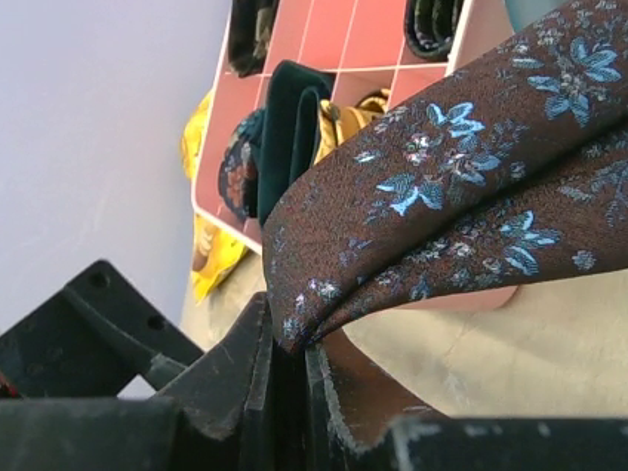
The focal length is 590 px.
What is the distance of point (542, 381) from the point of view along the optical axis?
0.271 m

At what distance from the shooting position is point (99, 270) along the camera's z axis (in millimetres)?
242

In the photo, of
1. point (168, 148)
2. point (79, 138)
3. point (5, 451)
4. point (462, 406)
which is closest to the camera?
point (5, 451)

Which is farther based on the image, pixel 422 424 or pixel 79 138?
pixel 79 138

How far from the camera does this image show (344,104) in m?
0.340

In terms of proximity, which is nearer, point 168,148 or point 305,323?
point 305,323

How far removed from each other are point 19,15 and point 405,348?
581mm

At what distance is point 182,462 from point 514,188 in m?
0.089

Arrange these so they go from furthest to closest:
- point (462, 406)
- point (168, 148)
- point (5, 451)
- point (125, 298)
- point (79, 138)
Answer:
1. point (168, 148)
2. point (79, 138)
3. point (462, 406)
4. point (125, 298)
5. point (5, 451)

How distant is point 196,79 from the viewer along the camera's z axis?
29.39 inches

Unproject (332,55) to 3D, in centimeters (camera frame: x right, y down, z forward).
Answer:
(1.1, -11.3, 36.7)

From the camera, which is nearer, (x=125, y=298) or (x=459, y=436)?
(x=459, y=436)

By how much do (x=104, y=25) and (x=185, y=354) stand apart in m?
0.588

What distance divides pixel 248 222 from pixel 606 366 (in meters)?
0.237

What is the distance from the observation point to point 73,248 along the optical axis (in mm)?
705

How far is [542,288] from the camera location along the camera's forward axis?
27.9 centimetres

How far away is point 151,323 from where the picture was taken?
237mm

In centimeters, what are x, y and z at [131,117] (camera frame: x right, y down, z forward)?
(-22.8, -14.6, 71.6)

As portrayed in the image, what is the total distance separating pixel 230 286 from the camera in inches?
24.42

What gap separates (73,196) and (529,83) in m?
0.677

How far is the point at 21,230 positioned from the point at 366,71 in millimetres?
528

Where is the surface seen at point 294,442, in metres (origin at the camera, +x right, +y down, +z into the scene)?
(-0.004, 0.038, 0.106)

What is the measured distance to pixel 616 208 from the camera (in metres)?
0.106
